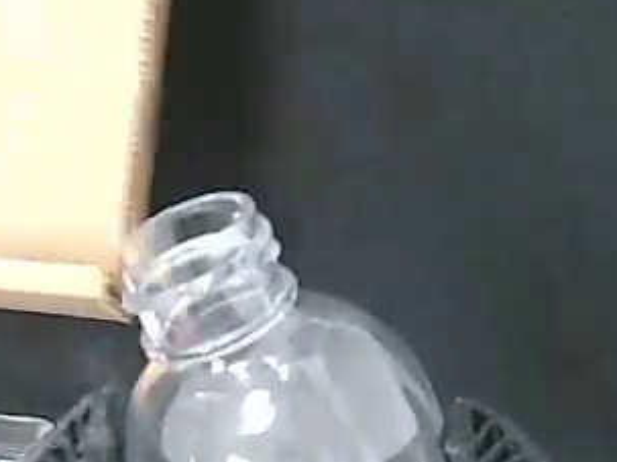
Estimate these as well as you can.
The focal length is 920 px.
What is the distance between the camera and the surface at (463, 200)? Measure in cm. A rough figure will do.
26 centimeters

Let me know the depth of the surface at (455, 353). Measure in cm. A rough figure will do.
25 centimeters

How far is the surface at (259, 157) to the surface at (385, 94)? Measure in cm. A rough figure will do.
4 centimeters

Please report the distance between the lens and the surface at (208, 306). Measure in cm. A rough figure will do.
13 centimeters

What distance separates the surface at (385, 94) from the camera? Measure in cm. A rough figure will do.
26 centimeters

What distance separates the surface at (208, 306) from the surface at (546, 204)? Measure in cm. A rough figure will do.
16 centimeters

